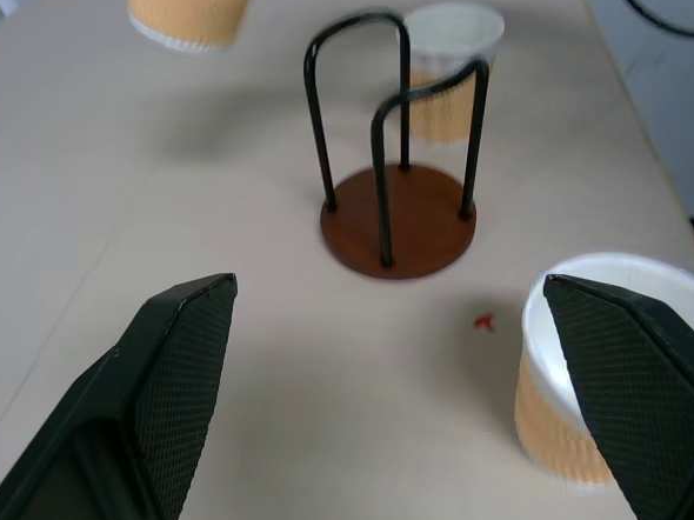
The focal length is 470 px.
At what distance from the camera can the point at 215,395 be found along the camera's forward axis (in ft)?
0.30

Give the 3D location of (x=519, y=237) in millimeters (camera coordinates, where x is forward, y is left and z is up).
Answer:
(299, -110, 15)

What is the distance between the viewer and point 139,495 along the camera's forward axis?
0.06 metres

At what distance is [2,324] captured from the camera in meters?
0.30

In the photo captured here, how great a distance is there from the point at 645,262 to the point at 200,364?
0.18 meters

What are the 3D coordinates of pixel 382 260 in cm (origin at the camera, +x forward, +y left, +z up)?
(28.3, -2.2, 0.0)

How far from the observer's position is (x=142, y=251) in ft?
1.09

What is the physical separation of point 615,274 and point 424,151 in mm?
203

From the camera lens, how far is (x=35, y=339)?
0.29m

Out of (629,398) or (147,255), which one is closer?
(629,398)

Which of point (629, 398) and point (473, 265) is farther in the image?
point (473, 265)

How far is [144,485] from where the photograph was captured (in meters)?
0.06

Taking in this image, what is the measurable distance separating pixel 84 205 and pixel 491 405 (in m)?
0.34

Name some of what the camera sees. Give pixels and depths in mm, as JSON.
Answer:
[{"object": "lifted cup", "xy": [192, 4], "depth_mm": 248}]

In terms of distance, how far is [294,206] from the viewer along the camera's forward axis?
1.116 ft

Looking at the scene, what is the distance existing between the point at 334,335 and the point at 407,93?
139mm

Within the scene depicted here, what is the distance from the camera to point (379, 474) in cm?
21.9
